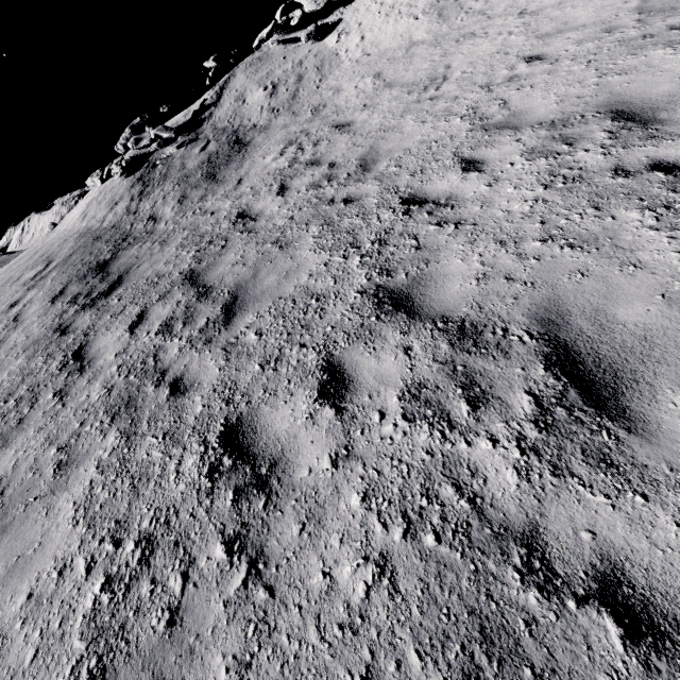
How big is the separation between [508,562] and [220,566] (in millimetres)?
1862

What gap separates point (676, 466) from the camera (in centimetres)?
187

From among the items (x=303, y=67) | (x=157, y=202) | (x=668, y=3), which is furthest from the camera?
(x=303, y=67)

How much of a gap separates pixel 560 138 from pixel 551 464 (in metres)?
4.69

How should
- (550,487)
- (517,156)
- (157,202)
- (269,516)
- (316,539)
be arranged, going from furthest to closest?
(157,202), (517,156), (269,516), (316,539), (550,487)

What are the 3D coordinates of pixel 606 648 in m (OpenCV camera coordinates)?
(1.19, 1.39, 1.53)

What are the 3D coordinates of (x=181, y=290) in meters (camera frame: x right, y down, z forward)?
(-2.75, -0.86, 5.89)

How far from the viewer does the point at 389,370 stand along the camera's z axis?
10.1 feet

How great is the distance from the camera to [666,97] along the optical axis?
4.32 metres

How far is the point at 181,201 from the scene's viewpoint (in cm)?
984

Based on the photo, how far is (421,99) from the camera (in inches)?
320

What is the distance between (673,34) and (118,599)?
32.6 ft

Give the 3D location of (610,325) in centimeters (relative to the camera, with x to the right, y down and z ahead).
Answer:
(205, -11, 258)

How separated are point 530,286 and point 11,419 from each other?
268 inches

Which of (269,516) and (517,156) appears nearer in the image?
(269,516)

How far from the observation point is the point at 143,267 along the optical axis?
24.4ft

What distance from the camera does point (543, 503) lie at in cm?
198

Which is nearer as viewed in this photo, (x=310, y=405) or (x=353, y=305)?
(x=310, y=405)

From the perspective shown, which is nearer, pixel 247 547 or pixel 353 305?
pixel 247 547

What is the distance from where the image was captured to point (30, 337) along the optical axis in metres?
6.81

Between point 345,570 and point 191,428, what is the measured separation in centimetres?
209

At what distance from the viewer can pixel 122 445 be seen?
3598mm

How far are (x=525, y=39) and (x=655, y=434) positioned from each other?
977 centimetres
